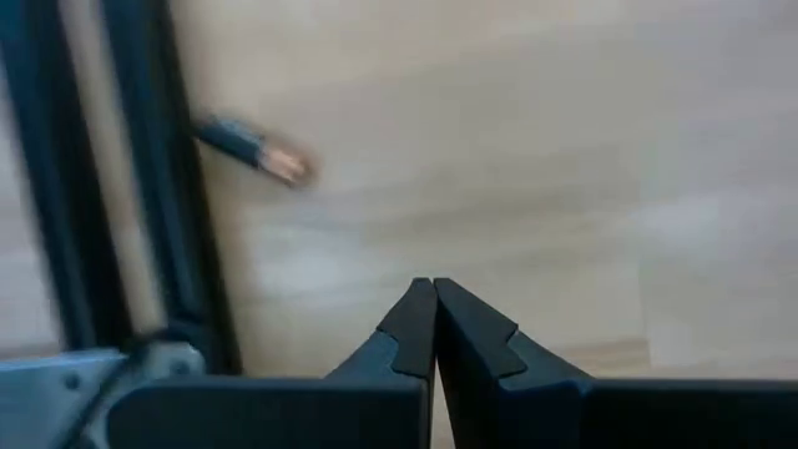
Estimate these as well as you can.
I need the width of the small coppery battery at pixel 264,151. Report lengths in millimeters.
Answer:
14 millimeters
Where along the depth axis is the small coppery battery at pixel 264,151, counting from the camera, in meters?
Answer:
0.174 meters
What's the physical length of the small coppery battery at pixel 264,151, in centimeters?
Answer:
5.4 centimeters
